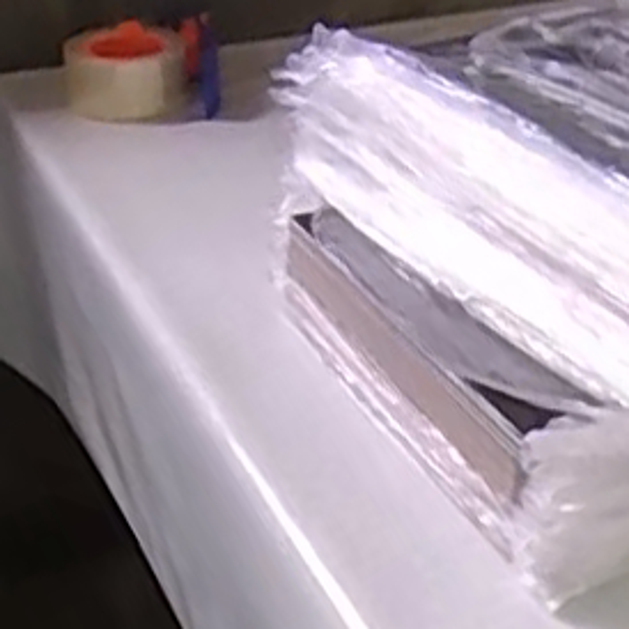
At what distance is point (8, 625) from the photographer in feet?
4.359

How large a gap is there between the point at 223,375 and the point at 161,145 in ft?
0.942

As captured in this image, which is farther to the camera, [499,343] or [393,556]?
[393,556]

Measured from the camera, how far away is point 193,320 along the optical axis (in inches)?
34.17

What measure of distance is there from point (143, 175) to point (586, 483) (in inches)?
22.40

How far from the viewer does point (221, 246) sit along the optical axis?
88.7 centimetres

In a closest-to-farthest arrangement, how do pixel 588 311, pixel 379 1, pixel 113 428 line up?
pixel 588 311 → pixel 113 428 → pixel 379 1

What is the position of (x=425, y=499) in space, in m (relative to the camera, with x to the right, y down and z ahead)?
(0.060, 0.100, 0.751)

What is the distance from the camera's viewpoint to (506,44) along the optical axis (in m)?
0.844

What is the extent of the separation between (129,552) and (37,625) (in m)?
0.115

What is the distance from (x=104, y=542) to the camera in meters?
1.336

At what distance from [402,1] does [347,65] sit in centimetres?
62.3

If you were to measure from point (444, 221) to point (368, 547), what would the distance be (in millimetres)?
185

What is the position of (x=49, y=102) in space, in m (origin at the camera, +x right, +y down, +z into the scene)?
(-0.217, -0.174, 1.092)

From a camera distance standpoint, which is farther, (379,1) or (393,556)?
(379,1)

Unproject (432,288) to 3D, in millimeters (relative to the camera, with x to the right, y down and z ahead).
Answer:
(61, -14, 713)

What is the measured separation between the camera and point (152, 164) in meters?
1.071

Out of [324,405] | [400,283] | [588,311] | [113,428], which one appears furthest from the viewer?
[113,428]

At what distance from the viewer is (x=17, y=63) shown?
4.006 ft

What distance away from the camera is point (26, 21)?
1.201 metres

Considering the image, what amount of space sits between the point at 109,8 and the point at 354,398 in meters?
0.621

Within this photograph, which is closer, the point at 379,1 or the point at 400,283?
the point at 400,283

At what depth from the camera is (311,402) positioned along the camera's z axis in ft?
2.611
